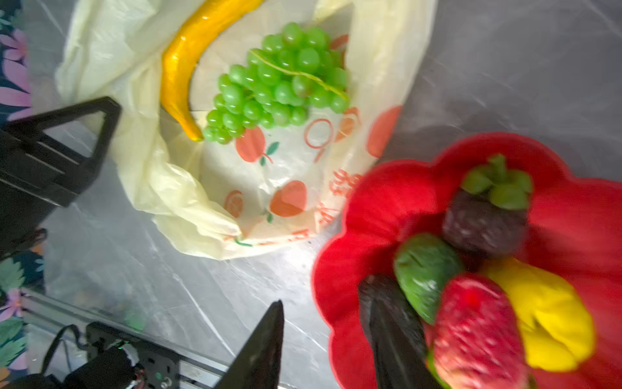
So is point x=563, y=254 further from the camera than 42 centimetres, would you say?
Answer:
No
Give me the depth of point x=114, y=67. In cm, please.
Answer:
Around 20.9 centimetres
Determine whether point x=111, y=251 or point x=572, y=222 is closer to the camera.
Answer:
Point x=572, y=222
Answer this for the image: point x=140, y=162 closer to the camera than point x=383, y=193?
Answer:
No
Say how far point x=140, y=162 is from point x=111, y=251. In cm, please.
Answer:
Around 22.5 centimetres
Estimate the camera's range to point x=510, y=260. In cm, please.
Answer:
Around 16.4 centimetres
